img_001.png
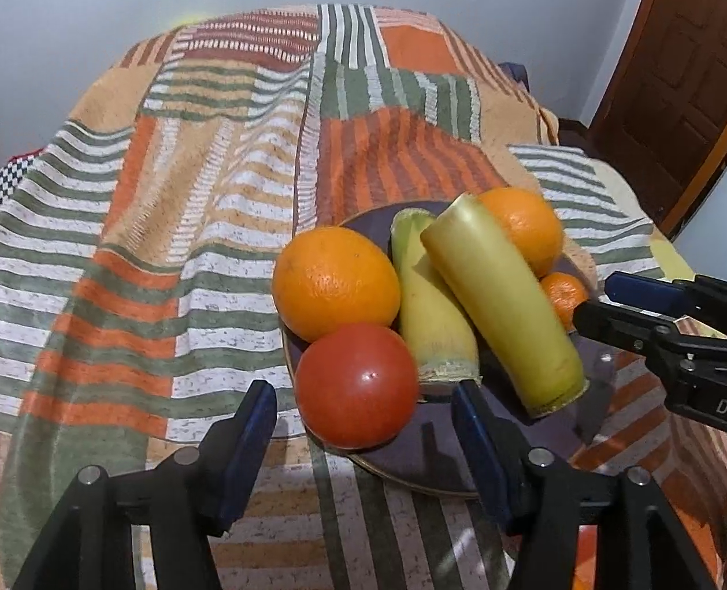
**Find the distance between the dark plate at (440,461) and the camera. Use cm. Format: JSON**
{"estimate_cm": 14.7}

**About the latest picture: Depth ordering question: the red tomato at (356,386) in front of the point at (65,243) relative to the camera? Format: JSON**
{"estimate": true}

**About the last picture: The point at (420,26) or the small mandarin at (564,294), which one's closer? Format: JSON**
{"estimate": "small mandarin at (564,294)"}

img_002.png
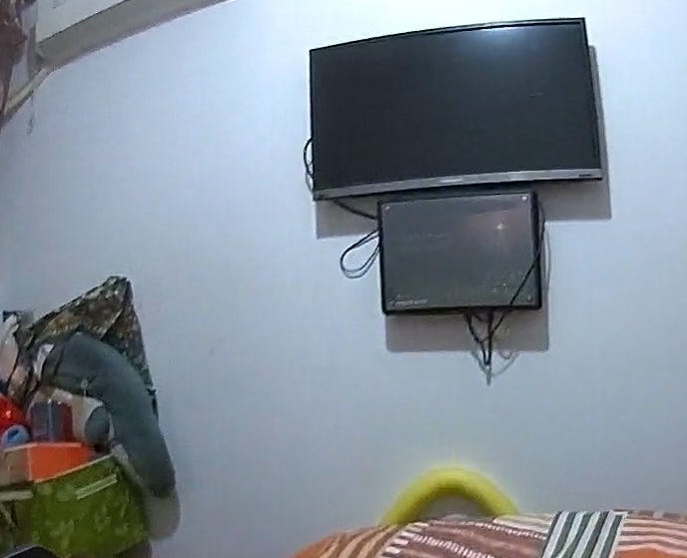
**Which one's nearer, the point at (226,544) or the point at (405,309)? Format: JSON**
{"estimate": "point at (405,309)"}

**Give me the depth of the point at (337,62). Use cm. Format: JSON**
{"estimate_cm": 160.8}

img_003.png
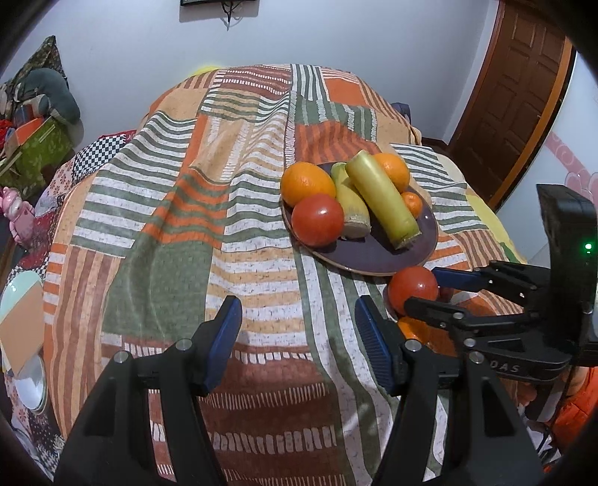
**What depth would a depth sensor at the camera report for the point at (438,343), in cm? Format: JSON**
{"estimate_cm": 16.9}

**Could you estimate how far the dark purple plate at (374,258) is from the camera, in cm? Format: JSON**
{"estimate_cm": 23.0}

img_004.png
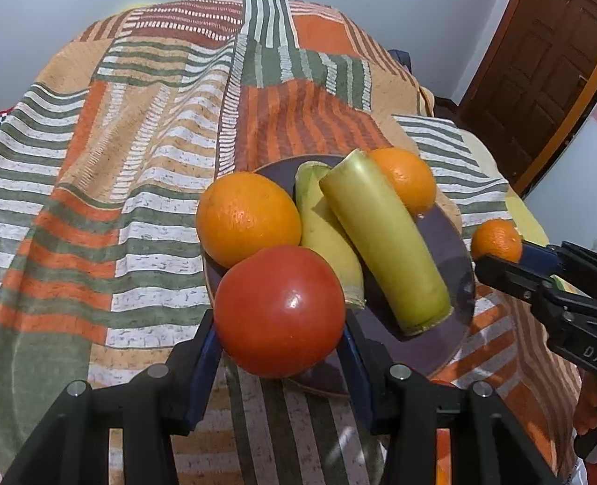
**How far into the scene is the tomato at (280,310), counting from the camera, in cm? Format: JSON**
{"estimate_cm": 8.6}

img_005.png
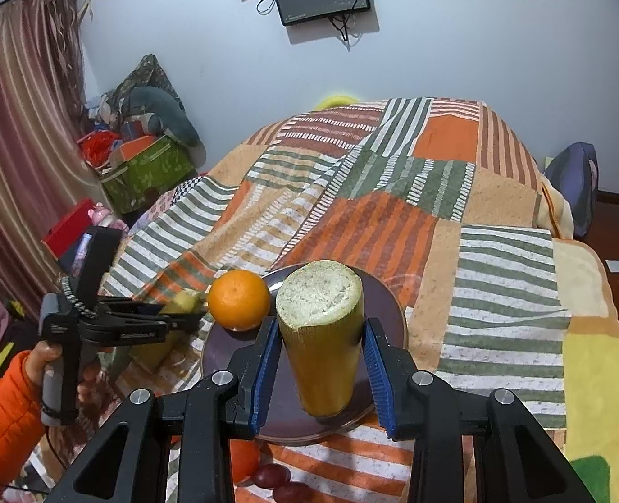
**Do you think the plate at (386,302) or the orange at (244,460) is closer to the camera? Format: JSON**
{"estimate": "orange"}

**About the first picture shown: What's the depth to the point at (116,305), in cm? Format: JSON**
{"estimate_cm": 17.9}

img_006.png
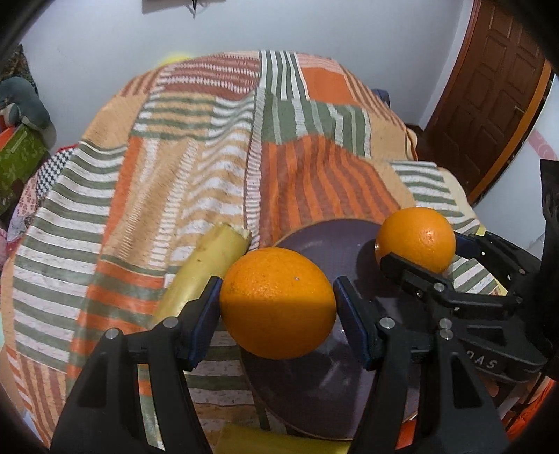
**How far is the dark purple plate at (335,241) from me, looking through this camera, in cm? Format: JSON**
{"estimate_cm": 18.8}

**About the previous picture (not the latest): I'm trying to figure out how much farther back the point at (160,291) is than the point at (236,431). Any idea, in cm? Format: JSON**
{"estimate_cm": 28.0}

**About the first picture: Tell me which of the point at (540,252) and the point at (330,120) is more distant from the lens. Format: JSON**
{"estimate": "point at (330,120)"}

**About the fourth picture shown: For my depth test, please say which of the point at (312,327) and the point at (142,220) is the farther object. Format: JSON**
{"estimate": "point at (142,220)"}

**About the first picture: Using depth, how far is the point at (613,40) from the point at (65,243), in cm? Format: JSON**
{"estimate_cm": 239.3}

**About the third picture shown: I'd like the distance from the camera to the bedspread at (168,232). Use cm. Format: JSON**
{"estimate_cm": 21.3}

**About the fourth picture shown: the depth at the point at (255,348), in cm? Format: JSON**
{"estimate_cm": 8.6}

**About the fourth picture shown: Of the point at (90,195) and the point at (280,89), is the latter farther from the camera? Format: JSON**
{"estimate": true}

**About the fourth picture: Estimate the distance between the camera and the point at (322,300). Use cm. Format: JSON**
{"estimate_cm": 9.1}

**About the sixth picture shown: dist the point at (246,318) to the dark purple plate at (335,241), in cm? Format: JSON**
{"estimate_cm": 12.1}

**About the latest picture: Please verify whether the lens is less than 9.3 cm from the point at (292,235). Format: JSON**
{"estimate": false}

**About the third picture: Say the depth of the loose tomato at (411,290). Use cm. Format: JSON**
{"estimate_cm": 17.3}

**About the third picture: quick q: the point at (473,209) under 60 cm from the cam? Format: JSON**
{"estimate": true}

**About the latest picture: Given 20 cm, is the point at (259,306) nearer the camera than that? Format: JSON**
{"estimate": true}

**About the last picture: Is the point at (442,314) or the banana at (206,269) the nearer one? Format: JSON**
{"estimate": "point at (442,314)"}

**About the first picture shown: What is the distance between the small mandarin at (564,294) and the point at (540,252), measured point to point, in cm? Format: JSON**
{"estimate_cm": 3.0}

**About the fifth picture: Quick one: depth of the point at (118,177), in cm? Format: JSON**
{"estimate_cm": 126.9}

